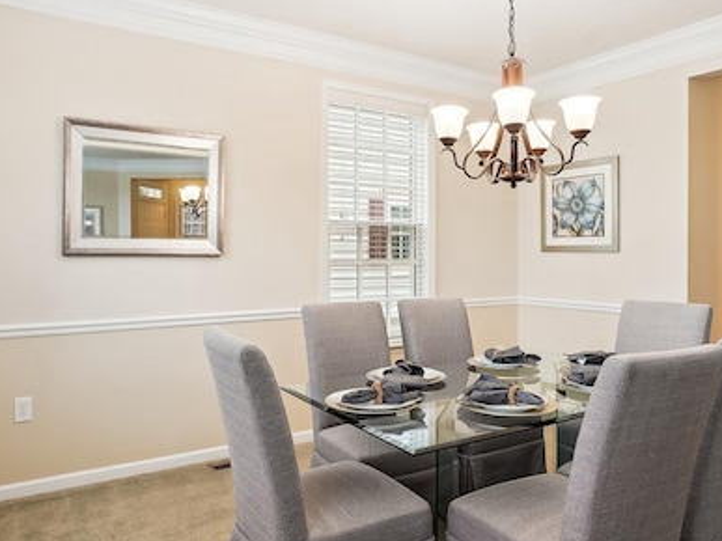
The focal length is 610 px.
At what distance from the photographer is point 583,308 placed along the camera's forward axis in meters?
4.37

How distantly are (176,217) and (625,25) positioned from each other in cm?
285

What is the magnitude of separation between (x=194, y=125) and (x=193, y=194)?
0.39 metres

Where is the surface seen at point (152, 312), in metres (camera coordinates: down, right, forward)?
(0.23, -1.15, 3.32)

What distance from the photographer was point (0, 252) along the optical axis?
9.55ft

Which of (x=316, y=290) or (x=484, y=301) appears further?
(x=484, y=301)

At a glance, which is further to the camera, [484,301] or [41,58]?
[484,301]

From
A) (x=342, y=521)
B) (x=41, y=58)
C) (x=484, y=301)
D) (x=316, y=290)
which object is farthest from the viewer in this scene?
(x=484, y=301)

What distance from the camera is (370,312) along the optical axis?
291 cm

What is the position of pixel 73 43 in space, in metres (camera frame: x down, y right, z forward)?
(-1.15, -1.46, 3.10)

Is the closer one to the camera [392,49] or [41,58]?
[41,58]

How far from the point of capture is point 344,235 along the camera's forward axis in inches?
159

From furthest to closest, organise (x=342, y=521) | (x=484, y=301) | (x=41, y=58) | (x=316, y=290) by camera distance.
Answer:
1. (x=484, y=301)
2. (x=316, y=290)
3. (x=41, y=58)
4. (x=342, y=521)

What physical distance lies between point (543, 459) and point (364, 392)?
110 cm

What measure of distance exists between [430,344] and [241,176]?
1506mm

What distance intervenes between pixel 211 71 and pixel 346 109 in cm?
93

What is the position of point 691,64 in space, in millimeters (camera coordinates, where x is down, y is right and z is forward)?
(-1255, 2013, 3781)

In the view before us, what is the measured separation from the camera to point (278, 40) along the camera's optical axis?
370 cm

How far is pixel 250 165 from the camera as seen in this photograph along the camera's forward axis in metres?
3.64

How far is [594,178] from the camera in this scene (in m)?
4.31

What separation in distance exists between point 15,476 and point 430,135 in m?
3.28

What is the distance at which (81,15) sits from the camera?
3.12 m

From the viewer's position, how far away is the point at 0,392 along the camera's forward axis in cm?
293
